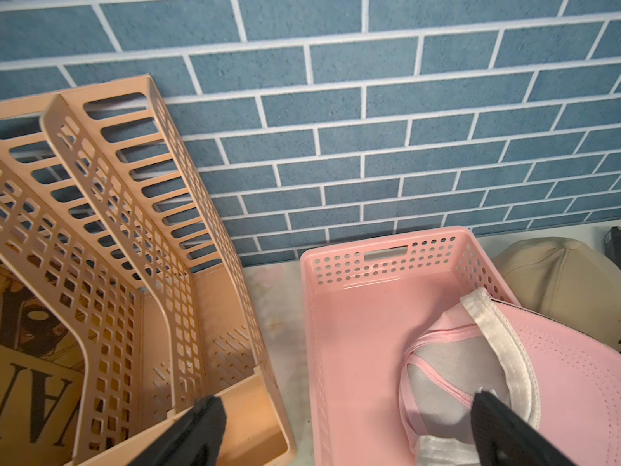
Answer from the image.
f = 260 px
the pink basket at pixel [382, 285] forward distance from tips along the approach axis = 291 mm
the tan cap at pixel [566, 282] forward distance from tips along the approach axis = 182 mm
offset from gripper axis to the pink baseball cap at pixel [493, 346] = Right: 157 mm / down: 124 mm
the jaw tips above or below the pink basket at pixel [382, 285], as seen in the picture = Below
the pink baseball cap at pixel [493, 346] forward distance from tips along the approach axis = 142 mm
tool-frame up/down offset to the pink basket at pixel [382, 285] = Down: 152 mm
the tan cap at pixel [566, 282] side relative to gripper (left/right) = Right
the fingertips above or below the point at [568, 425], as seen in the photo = Above
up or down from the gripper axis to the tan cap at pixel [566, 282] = Down
